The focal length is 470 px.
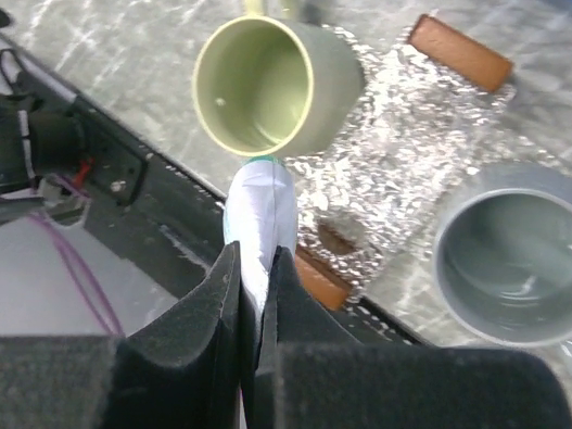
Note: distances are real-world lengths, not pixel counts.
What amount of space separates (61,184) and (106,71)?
0.136 m

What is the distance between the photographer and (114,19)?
1.486 ft

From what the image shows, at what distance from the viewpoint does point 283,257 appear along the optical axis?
5.08 inches

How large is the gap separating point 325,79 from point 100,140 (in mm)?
280

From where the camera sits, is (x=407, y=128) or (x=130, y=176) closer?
(x=407, y=128)

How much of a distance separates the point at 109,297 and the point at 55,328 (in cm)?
11.1

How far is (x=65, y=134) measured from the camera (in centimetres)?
46.3

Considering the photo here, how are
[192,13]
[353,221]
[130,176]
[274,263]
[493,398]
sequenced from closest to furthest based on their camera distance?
1. [493,398]
2. [274,263]
3. [353,221]
4. [192,13]
5. [130,176]

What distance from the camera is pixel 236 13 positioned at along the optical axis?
0.397 m

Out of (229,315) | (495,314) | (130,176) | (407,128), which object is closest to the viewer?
(229,315)

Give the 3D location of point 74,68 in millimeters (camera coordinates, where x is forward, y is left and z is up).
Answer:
(487, 225, 154)

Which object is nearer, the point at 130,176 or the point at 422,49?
the point at 422,49

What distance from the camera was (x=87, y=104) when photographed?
48.9 centimetres

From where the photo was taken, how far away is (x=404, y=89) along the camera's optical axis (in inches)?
13.73

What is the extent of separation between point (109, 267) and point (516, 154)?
0.416 m

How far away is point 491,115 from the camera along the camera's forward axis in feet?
1.081

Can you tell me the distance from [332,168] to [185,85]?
16.3 centimetres

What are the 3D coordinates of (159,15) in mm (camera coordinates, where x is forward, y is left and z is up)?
(430, 119, 186)

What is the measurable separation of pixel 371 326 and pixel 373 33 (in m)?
0.237

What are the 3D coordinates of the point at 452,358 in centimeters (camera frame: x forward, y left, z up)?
(3.3, -1.1, -1.0)

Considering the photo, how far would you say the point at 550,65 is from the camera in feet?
1.016

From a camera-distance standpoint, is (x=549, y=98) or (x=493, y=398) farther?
(x=549, y=98)

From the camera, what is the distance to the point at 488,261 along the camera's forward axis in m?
0.343
